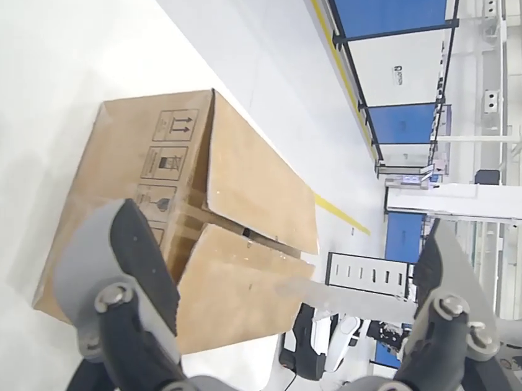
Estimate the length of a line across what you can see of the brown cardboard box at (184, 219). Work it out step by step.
Actual size ~ 31.8 cm
Endpoints: (73, 183), (300, 257)
Apparent size = sqrt((300 - 73)**2 + (257 - 183)**2) = 239 px
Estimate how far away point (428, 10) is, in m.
2.47
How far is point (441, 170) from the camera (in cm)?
620.8
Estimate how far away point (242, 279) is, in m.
0.33
